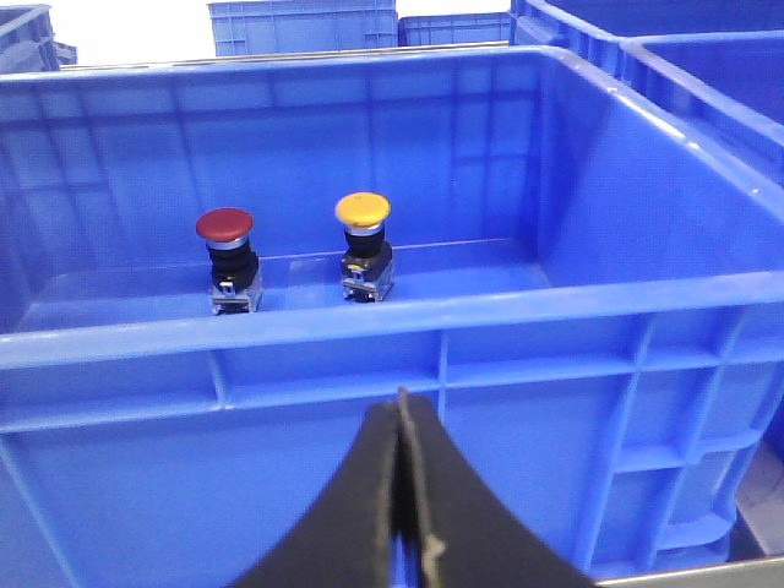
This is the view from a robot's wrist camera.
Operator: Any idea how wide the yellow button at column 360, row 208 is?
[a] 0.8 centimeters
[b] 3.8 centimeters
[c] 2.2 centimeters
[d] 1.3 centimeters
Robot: [b]
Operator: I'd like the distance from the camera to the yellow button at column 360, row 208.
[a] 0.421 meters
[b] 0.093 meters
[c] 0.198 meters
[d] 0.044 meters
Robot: [a]
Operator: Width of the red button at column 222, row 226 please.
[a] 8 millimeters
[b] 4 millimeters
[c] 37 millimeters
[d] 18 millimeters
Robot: [c]
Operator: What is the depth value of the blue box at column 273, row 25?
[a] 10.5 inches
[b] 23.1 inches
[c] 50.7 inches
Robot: [c]
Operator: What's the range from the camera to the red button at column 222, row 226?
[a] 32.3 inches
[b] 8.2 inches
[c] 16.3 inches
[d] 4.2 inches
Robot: [c]
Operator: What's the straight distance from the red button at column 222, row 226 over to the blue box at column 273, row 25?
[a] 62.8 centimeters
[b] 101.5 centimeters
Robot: [b]
